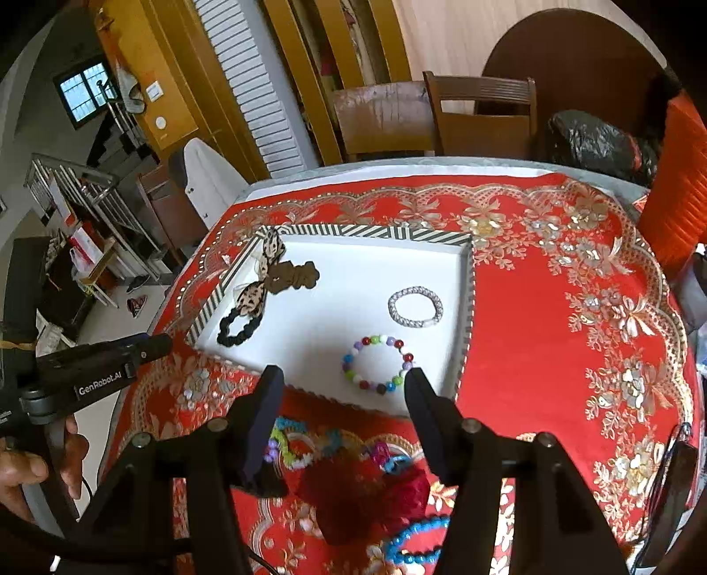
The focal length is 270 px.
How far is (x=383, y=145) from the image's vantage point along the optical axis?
0.88 m

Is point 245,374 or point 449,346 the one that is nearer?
point 449,346

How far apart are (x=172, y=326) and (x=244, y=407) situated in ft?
1.31

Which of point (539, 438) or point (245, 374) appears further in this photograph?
point (245, 374)

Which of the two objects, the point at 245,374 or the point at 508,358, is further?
the point at 245,374

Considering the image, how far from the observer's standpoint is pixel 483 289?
0.29 metres

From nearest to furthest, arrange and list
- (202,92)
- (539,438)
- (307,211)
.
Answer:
(539,438) < (307,211) < (202,92)

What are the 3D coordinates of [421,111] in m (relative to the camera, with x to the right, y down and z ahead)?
(0.273, -0.653, 0.728)

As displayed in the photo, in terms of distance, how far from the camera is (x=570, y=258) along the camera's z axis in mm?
278

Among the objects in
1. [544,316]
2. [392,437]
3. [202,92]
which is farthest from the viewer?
[202,92]

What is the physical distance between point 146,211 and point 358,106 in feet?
6.84

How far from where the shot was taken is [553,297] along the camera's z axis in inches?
10.13

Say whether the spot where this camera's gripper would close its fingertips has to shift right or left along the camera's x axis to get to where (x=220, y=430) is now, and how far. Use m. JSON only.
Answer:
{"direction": "left", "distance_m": 0.040}

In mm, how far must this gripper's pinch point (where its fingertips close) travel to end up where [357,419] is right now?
139

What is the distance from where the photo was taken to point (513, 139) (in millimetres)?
655

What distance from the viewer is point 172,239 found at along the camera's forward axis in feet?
3.44

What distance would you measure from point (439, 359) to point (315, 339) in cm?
14.0

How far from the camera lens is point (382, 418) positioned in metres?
0.24

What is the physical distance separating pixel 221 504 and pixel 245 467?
0.056 feet

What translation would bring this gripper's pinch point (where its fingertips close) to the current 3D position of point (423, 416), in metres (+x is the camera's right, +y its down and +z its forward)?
(0.029, 0.006, -0.039)

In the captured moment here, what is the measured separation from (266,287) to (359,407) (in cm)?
20.6

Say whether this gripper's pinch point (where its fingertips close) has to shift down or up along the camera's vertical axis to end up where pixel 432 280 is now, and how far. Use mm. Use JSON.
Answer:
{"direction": "up", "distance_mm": 63}

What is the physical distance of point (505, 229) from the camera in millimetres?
341

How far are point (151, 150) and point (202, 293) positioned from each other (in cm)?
365.4

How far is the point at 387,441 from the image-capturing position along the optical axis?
224mm

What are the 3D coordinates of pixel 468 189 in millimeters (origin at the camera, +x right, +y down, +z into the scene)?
(227, -203, 419)

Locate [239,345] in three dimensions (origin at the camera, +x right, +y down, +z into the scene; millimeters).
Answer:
(-133, 56, 332)
